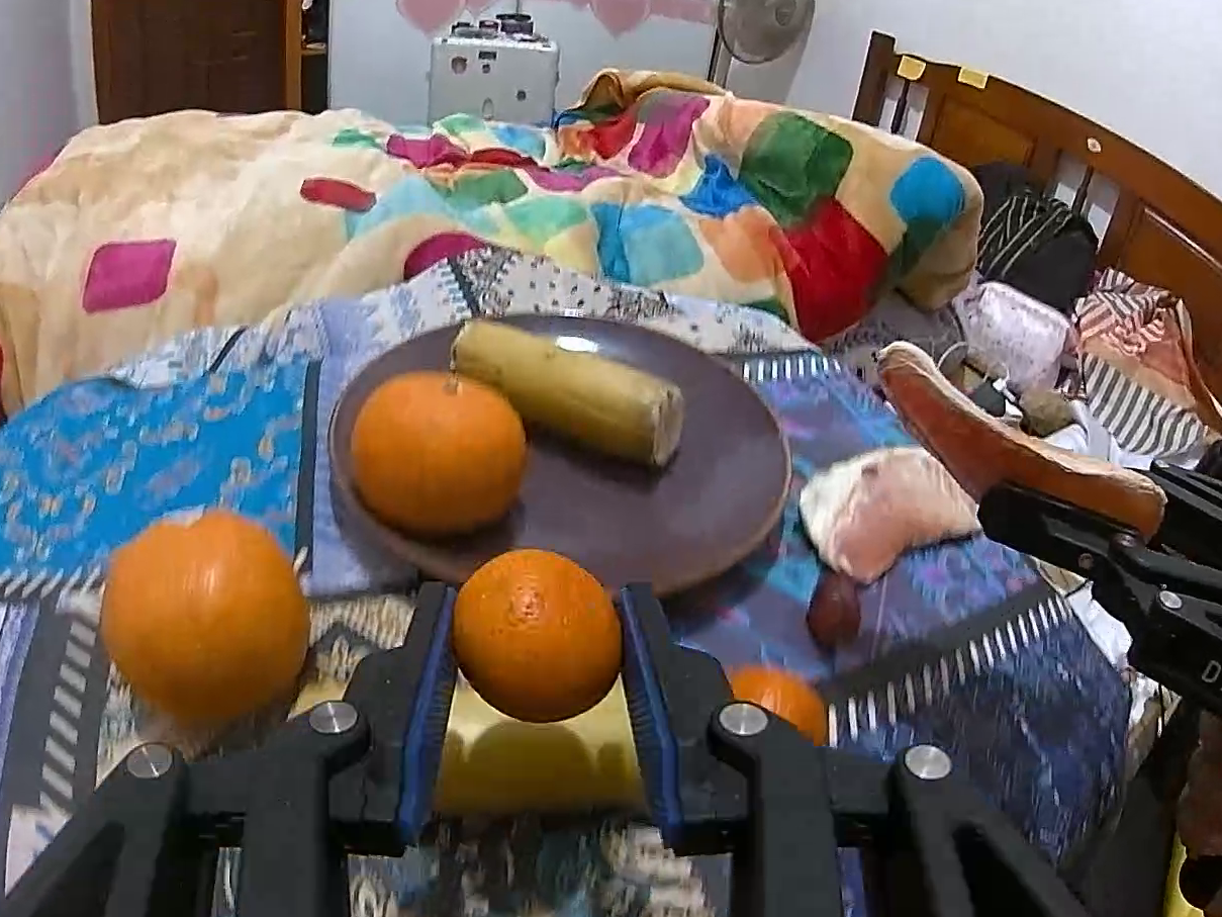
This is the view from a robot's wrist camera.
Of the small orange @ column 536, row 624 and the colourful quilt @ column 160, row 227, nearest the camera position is the small orange.
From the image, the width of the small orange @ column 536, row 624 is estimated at 2.9 cm.
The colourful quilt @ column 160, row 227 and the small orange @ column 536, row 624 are 58.9 cm apart.
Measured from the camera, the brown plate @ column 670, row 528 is 23.4 cm away.
